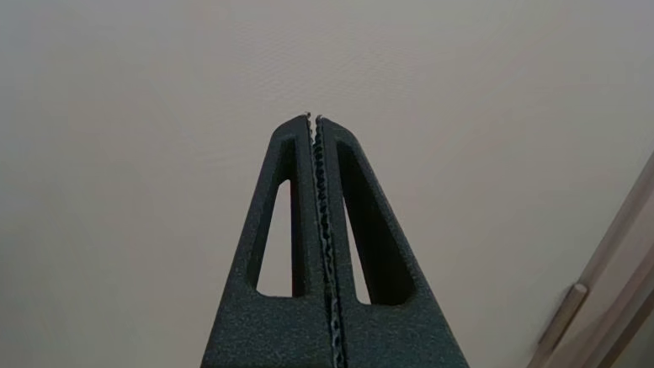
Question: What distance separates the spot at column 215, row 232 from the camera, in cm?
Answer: approximately 60.7 cm

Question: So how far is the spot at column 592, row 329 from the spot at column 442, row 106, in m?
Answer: approximately 0.404 m

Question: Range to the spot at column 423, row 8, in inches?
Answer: approximately 17.9 in

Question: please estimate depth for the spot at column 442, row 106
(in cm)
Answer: approximately 51.5 cm

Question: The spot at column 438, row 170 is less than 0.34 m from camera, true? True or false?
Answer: false

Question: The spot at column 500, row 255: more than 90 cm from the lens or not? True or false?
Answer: false

